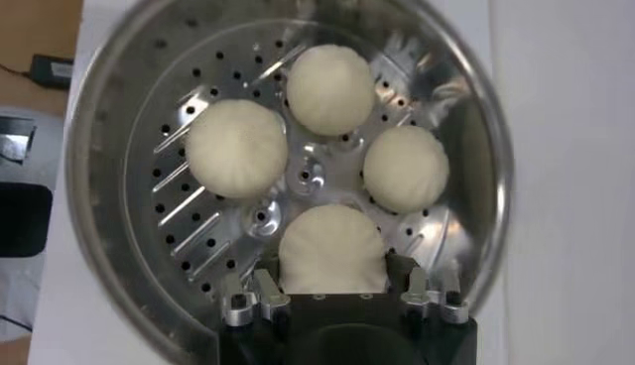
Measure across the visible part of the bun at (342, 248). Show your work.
Physical size ≈ 7.7 cm
Opposite edges: (279, 251), (384, 247)
Size in the image = sqrt((384 - 279)^2 + (251 - 247)^2) = 105 px
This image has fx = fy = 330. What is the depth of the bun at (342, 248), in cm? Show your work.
Depth = focal length * physical size / size in the image = 330 * 7.7 / 105 = 24.2 cm
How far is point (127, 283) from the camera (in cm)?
18.8
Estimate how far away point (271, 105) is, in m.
0.282
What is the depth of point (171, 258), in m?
0.245
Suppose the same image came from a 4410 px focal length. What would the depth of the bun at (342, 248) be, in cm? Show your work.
Depth = focal length * physical size / size in the image = 4410 * 7.7 / 105 = 323.4 cm
